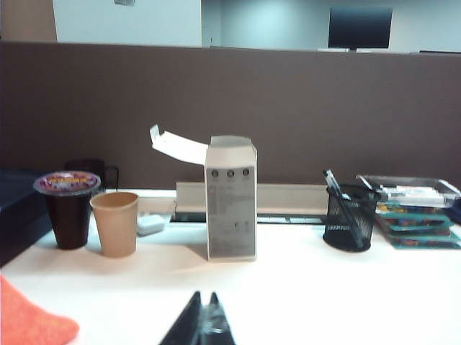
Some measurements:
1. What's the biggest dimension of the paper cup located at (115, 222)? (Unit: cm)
Best guess, 10.6 centimeters.
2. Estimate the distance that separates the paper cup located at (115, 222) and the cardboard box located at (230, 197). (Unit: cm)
That's roughly 18.4 centimeters.
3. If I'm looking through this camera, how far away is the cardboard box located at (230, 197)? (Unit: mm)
That's 495 millimeters.
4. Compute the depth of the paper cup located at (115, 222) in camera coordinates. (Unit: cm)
50.9 centimeters, roughly.
